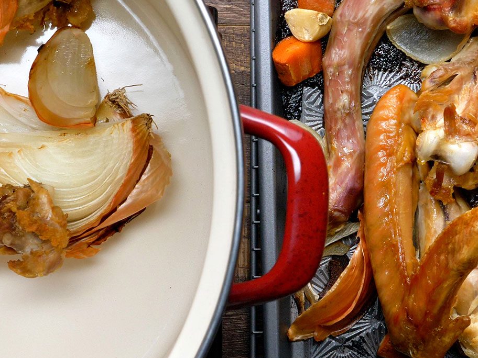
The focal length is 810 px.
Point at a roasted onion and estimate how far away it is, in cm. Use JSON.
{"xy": [55, 164], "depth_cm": 34.9}
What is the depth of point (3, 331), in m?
0.370
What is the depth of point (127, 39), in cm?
37.8
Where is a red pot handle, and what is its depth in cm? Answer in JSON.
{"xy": [296, 213], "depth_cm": 31.2}
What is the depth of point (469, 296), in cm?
37.7
